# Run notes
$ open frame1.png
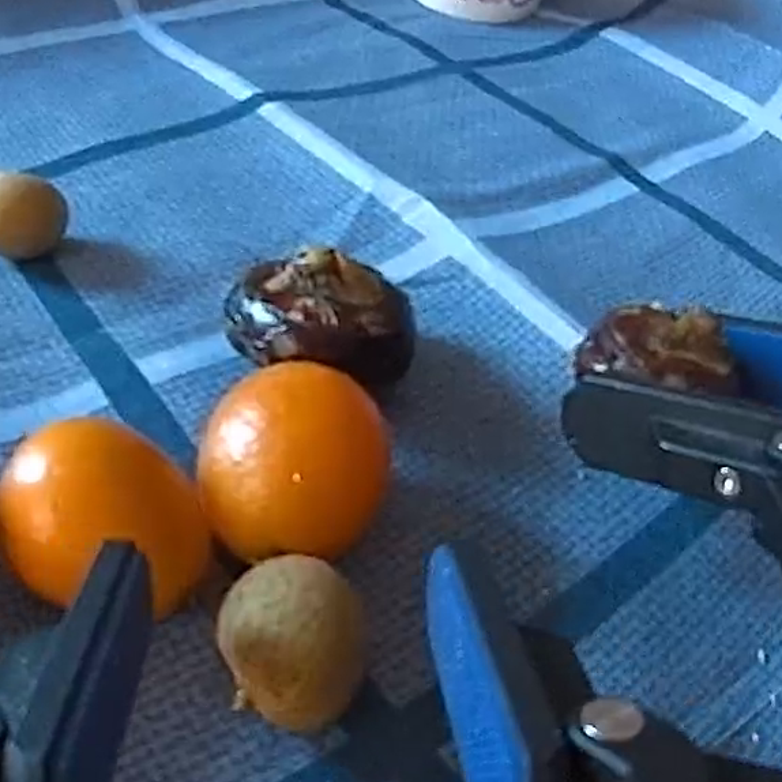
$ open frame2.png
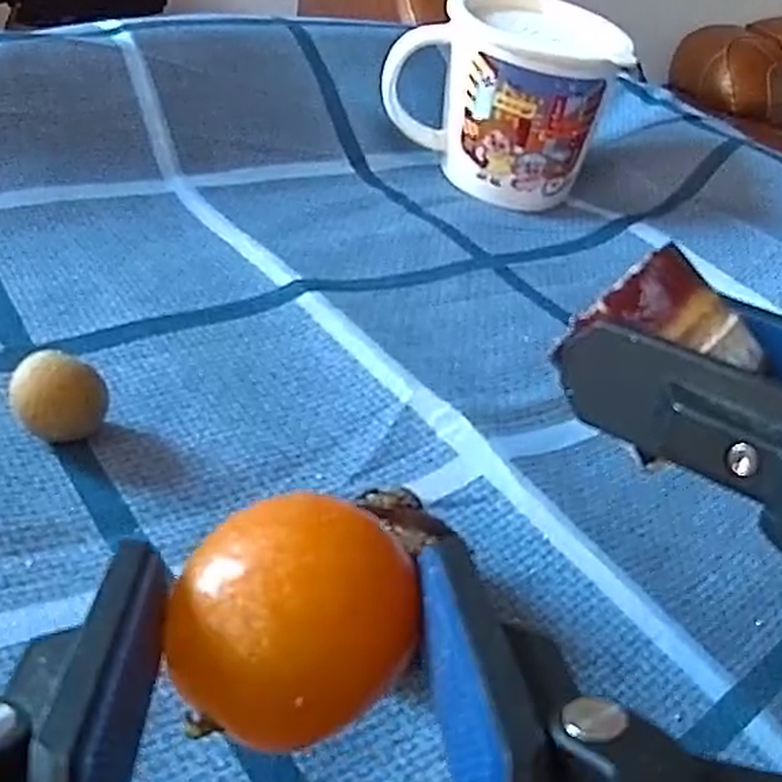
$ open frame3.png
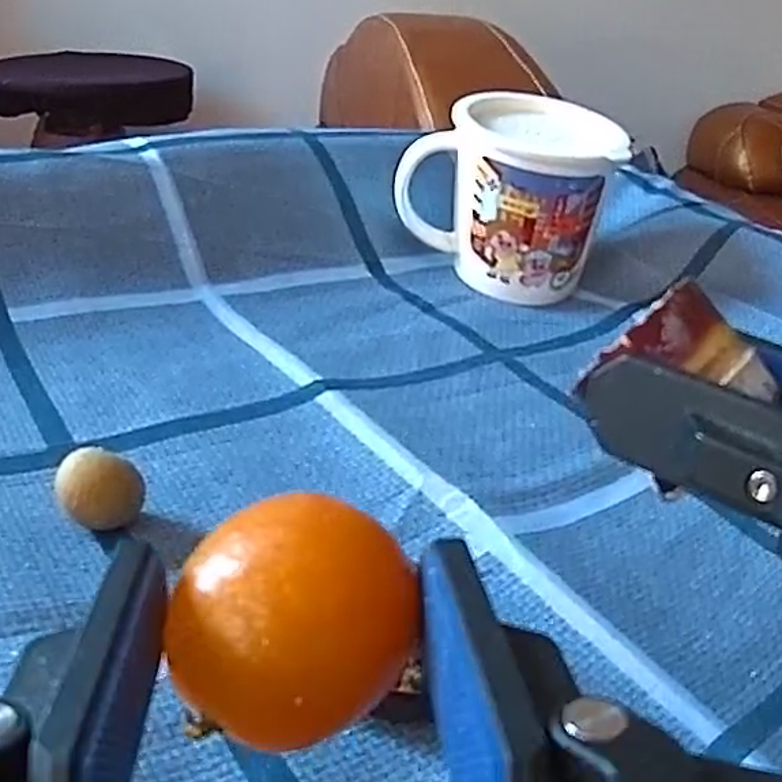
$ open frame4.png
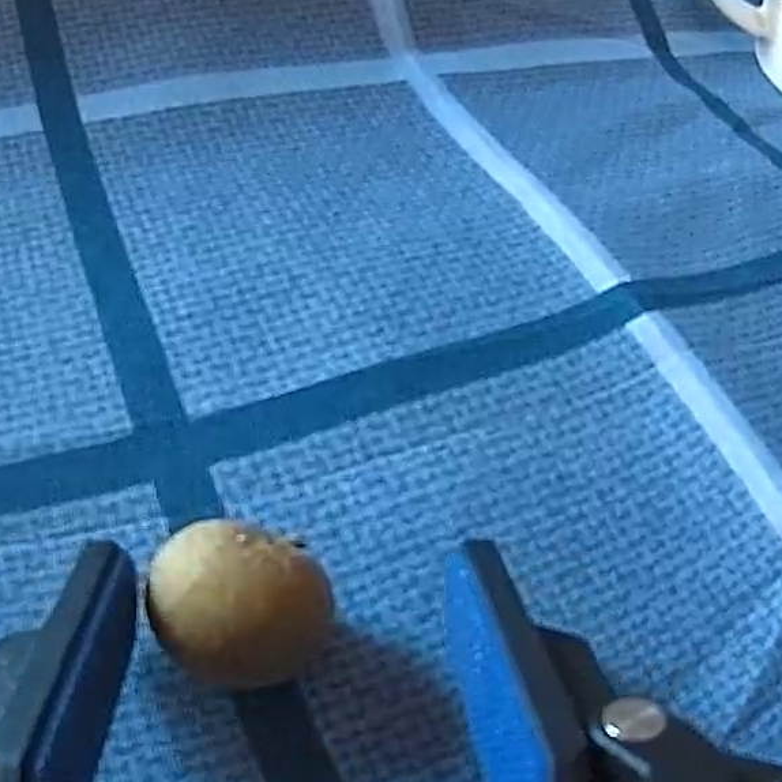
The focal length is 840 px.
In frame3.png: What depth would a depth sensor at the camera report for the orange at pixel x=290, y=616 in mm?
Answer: Looks like 107mm.
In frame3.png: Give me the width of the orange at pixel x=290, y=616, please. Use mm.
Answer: The orange at pixel x=290, y=616: about 38mm.
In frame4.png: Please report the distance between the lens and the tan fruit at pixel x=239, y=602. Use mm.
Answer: Approximately 109mm.
